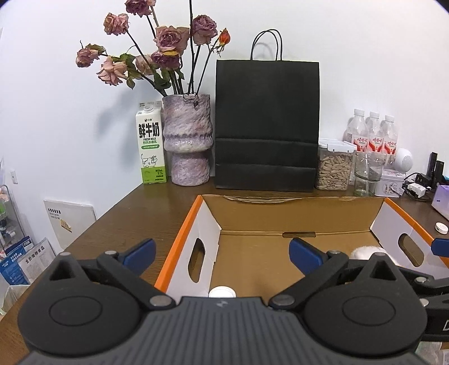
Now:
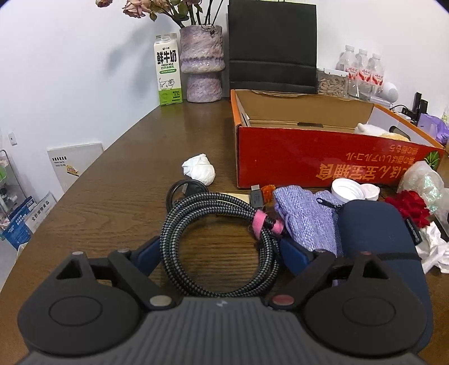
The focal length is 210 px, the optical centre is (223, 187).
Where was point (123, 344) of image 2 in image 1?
on the gripper
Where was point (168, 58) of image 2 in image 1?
[151, 132]
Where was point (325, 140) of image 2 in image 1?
hidden
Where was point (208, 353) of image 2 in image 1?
on the gripper
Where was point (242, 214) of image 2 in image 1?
out of view
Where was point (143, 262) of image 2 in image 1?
on the gripper
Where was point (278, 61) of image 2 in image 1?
[272, 139]
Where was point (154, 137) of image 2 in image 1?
[114, 243]
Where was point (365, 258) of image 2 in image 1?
on the gripper
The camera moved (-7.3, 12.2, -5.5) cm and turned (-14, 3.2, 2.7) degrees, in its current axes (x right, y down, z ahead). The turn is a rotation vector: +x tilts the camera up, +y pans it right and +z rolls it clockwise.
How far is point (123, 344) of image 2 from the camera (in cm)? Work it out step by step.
Match in image 1: it moves with the camera, so can't triangulate
Depth by eye ≈ 3.7 cm
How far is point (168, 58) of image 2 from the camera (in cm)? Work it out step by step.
Match in image 1: (151, 132)
Lens distortion: too large to triangulate
Depth by eye ≈ 53.2 cm
